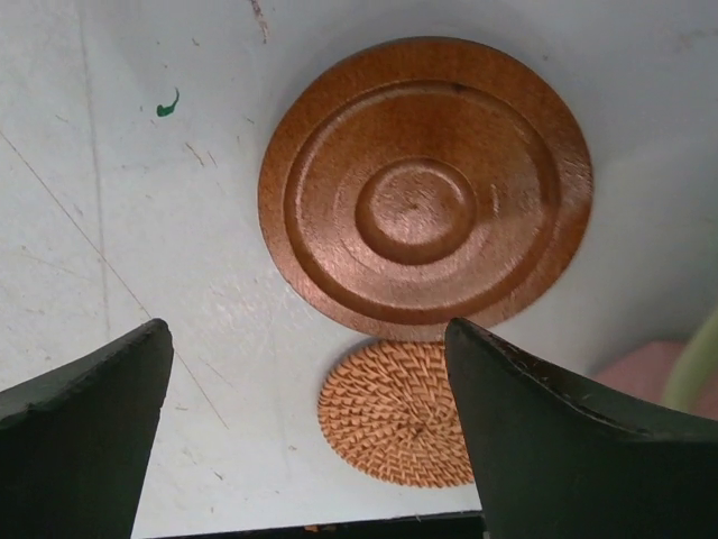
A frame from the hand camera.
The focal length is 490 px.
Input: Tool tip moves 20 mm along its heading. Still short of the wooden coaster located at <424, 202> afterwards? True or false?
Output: true
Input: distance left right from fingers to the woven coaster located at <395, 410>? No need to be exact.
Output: right 0.04 m
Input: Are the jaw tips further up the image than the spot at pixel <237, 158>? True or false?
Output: false
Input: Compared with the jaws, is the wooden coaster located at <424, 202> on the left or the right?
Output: right
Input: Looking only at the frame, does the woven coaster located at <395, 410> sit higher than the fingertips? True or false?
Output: false
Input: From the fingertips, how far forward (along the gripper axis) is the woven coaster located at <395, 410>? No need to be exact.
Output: approx. 0.01 m
